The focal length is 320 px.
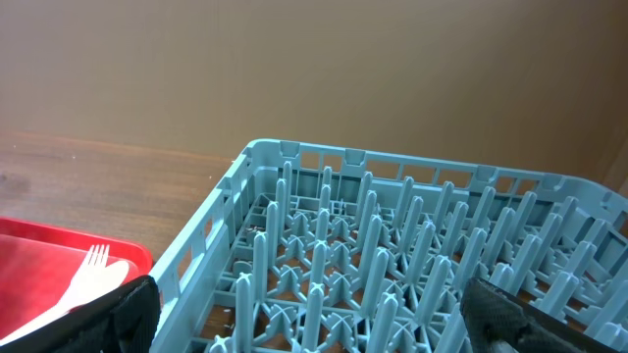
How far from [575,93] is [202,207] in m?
0.610

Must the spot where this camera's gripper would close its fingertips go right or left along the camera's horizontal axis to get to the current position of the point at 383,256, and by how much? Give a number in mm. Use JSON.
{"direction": "right", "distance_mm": 67}

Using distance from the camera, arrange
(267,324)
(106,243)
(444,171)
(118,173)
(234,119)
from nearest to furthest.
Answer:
(267,324) → (106,243) → (444,171) → (118,173) → (234,119)

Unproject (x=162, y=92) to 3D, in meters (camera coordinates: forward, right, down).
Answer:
(0.595, -0.279, -0.156)

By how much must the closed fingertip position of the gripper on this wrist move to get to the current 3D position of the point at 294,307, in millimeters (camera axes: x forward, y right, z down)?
(206, -15, 90)

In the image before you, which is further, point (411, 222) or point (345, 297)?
point (411, 222)

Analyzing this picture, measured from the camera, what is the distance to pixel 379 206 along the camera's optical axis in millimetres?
478

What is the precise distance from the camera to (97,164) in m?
0.560

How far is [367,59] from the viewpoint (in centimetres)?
53.5

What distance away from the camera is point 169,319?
0.222 metres

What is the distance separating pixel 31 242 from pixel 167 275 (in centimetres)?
26.4

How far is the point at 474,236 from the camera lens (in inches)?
12.96

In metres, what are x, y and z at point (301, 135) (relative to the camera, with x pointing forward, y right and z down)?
(0.605, -0.018, -0.076)

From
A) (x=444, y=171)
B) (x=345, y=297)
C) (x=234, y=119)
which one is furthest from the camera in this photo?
(x=234, y=119)

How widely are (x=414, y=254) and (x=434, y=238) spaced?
0.091m

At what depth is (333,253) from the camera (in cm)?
37.3

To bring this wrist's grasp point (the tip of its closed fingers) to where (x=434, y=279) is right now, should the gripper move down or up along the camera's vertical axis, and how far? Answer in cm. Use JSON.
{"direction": "down", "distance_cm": 5.8}

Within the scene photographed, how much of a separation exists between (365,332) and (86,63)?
655 millimetres

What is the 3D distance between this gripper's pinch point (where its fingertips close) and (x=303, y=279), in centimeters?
25.9

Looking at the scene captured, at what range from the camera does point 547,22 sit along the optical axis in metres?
0.484

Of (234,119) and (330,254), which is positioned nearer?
(330,254)

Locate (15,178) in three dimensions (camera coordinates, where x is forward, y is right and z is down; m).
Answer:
(0.489, -0.459, 0.005)

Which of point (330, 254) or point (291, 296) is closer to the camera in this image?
point (291, 296)

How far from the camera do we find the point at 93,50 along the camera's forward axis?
574 mm

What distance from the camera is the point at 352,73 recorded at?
0.546 m

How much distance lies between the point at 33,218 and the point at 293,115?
1.343ft

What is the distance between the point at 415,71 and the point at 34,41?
687 millimetres
